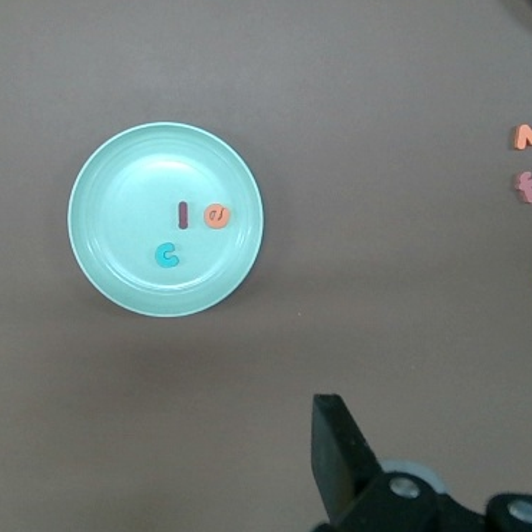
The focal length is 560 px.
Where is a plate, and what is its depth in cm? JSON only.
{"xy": [167, 211], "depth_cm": 57.7}
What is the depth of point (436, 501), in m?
0.10
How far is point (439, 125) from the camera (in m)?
0.57
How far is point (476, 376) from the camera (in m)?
0.59
